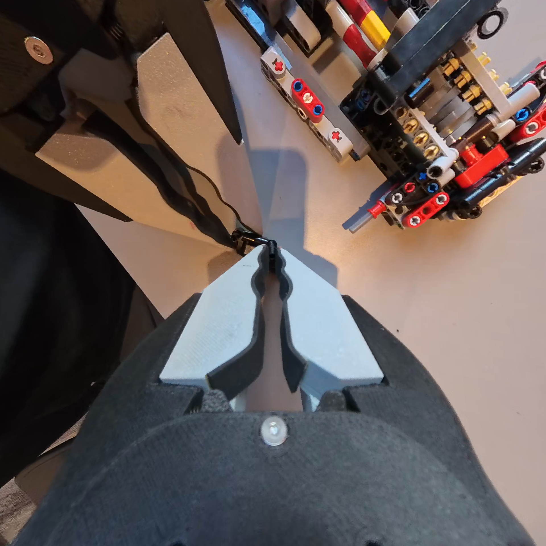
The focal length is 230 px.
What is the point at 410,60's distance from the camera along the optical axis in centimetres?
9.1

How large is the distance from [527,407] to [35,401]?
1.341 feet

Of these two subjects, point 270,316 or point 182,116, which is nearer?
point 182,116

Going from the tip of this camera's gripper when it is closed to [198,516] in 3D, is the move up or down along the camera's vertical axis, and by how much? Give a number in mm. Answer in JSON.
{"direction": "down", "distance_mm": 55}

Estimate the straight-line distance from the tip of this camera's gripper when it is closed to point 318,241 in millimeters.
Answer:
34

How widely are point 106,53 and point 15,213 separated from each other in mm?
194

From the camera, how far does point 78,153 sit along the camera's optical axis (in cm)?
8.9

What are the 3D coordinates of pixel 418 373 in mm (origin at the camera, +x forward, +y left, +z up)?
(66, -42, -29)

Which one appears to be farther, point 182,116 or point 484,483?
point 182,116

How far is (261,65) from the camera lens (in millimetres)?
141

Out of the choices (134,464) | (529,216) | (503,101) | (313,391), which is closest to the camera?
(134,464)

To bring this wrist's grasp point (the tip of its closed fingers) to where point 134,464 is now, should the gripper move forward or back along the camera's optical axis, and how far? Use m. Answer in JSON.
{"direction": "back", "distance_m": 0.108}

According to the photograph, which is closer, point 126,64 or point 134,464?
point 134,464

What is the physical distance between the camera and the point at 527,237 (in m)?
0.146

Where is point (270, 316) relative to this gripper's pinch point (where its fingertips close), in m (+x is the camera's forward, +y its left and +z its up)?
(0.022, 0.001, -0.047)

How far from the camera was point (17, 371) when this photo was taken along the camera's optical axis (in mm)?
185

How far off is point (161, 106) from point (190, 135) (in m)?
0.013

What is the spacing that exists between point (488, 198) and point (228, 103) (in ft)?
0.469

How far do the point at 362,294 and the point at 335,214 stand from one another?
60 millimetres

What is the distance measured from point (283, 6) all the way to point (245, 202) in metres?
0.107

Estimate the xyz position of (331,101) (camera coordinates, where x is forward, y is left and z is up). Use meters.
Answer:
(0.131, -0.033, 0.098)

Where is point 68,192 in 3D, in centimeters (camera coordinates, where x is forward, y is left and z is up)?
(9.8, 8.8, 3.4)

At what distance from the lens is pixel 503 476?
182 mm

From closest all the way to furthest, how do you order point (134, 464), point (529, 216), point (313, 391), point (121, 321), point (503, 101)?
point (134, 464), point (313, 391), point (503, 101), point (529, 216), point (121, 321)

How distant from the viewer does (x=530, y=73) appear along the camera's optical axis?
11.0 cm

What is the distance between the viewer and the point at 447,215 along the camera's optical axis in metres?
0.138

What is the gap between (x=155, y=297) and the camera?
0.180m
